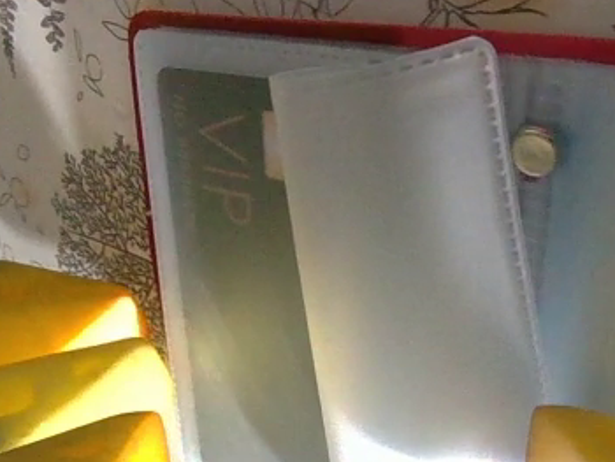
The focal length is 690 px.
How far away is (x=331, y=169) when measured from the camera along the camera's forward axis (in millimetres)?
96

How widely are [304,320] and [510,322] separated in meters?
0.037

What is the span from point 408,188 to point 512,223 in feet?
0.048

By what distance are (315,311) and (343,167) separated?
2.4 cm

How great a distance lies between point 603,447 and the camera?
0.077 m

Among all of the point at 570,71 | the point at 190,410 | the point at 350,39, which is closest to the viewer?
the point at 570,71

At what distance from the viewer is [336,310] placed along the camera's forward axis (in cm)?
10.5

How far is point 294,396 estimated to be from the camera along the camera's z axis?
127 mm

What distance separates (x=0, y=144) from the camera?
0.624 ft

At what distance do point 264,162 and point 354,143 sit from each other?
22mm

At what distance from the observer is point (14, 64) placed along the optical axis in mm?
172

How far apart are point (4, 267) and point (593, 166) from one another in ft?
0.436

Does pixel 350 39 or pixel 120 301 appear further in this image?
pixel 120 301

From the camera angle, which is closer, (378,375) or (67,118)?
(378,375)

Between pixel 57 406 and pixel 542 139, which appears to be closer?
pixel 542 139

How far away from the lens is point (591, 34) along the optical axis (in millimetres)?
83

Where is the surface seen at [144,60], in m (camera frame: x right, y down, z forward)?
(-0.028, -0.030, 0.119)

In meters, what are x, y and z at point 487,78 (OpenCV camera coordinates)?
(0.023, -0.020, 0.086)

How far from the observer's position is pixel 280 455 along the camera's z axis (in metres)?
0.134

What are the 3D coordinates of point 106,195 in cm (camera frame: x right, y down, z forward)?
(-4.8, -0.9, 16.5)

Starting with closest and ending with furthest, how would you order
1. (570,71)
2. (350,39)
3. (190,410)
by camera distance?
1. (570,71)
2. (350,39)
3. (190,410)

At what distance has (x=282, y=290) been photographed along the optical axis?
12.0 cm

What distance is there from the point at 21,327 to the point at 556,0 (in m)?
0.124
